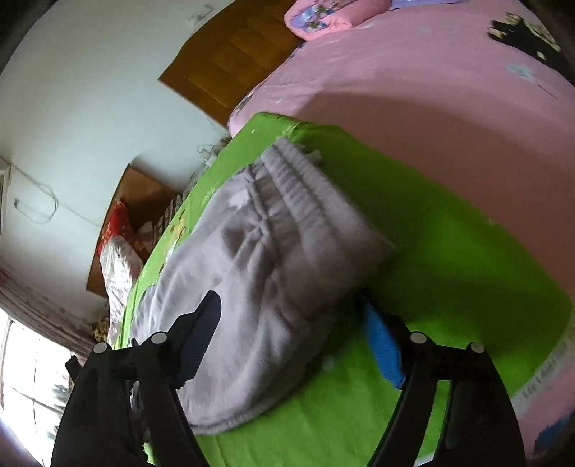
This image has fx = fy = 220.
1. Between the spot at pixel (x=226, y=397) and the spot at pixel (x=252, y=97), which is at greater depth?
The spot at pixel (x=252, y=97).
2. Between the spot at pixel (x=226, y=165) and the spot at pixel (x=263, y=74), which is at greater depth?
The spot at pixel (x=263, y=74).
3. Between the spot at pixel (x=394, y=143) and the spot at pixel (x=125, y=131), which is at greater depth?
The spot at pixel (x=125, y=131).
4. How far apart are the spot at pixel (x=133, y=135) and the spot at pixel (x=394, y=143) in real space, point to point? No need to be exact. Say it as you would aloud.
Sixty-four inches.
